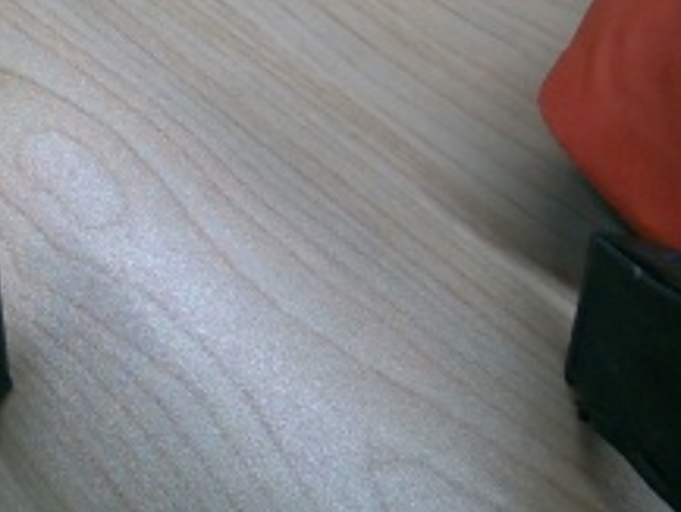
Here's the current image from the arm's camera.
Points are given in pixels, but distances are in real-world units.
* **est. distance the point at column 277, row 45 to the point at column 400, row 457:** 7.6 cm
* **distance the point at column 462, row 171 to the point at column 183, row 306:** 5.3 cm
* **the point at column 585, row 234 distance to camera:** 11.8 cm
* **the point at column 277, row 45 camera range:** 12.8 cm
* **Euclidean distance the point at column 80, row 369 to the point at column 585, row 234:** 8.3 cm
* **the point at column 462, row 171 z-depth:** 12.1 cm
